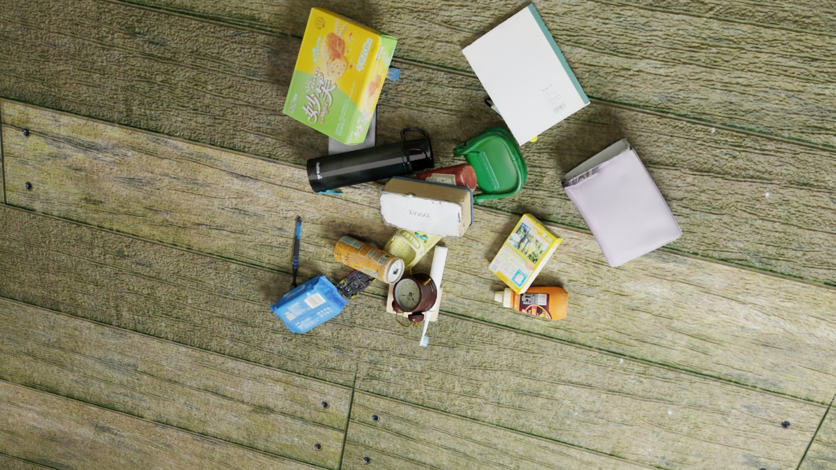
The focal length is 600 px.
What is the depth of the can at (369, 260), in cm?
123.0
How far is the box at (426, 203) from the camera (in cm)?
111.5
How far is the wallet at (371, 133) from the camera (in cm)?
119.7
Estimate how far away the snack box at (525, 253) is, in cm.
119.4
